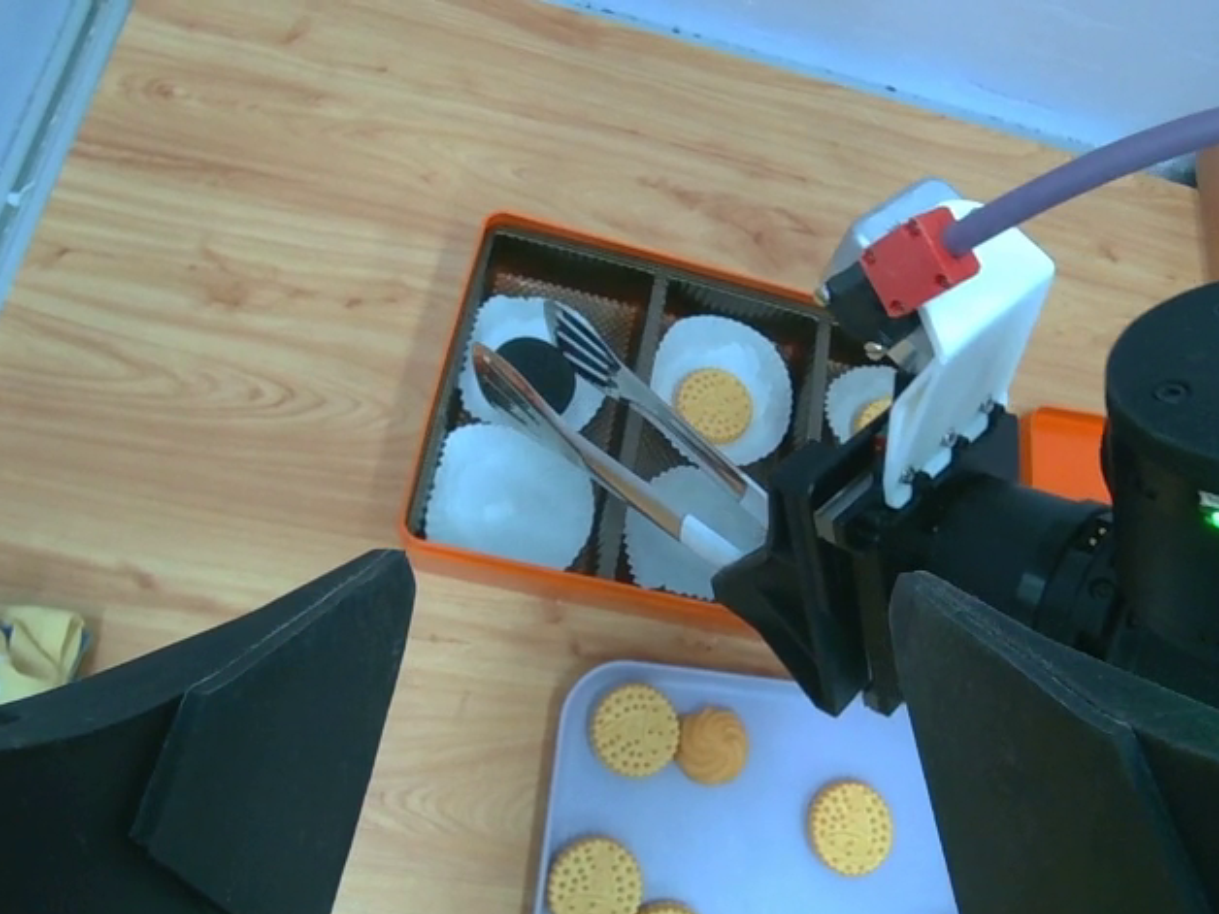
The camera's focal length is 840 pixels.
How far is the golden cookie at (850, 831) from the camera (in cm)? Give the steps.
Real span ≈ 4.9 cm
Endpoints: (850, 781), (850, 876)
Span in pixels = 876 - 781 = 95 px
Distance = focal length * real span / span in pixels = 840 * 4.9 / 95 = 43.3 cm
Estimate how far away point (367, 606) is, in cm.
12.8
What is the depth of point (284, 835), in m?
0.10
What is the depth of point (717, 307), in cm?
51.7
